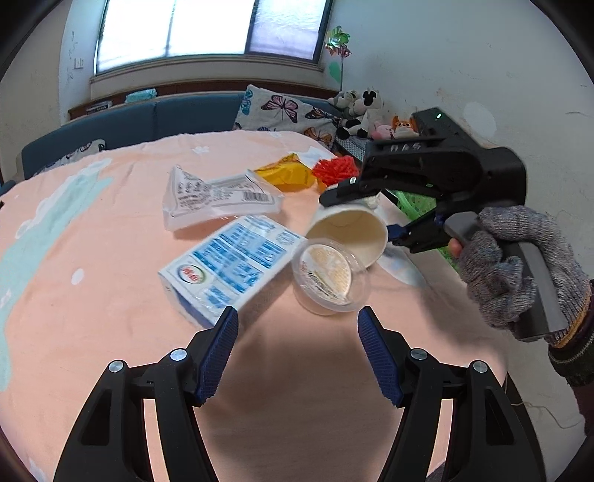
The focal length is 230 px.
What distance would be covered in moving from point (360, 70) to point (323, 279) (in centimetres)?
174.3

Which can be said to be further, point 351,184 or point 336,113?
point 336,113

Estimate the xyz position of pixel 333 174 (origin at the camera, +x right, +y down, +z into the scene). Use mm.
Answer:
(51, -106, 297)

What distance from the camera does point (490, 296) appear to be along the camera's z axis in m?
0.11

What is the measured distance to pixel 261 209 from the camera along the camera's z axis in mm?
204

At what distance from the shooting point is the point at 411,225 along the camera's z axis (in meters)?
0.21

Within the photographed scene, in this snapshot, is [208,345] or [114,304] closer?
[208,345]

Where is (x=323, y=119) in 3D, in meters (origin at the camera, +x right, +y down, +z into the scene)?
(0.160, -0.779, 1.176)

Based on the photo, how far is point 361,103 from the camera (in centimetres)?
113.7

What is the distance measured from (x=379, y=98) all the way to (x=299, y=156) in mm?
1084

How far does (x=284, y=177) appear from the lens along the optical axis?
293mm

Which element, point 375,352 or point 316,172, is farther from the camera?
point 316,172

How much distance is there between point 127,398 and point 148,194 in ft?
0.99

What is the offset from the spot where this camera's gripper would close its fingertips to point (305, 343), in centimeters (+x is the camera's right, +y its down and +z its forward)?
(0.7, 3.5, 3.4)

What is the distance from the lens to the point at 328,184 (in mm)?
305

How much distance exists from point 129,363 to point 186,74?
2007mm

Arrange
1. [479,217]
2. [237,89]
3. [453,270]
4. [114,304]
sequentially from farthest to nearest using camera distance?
[237,89], [453,270], [114,304], [479,217]

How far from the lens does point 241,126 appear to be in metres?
1.05

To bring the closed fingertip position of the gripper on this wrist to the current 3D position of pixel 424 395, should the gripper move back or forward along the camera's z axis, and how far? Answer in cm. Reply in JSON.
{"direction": "back", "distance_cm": 7.8}

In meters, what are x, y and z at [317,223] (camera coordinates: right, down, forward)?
(0.018, -0.024, 0.196)

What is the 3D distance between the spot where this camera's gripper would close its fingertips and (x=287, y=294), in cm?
6.6

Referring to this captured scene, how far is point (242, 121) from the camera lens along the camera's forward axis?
104.3 cm

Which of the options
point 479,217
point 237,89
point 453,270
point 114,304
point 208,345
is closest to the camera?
point 208,345

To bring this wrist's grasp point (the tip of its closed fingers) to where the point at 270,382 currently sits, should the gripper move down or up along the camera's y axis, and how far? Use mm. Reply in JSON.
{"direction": "down", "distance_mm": 54}

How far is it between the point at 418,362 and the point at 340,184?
0.15 meters

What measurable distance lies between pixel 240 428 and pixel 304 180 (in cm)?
31.1

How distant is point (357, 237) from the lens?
206mm
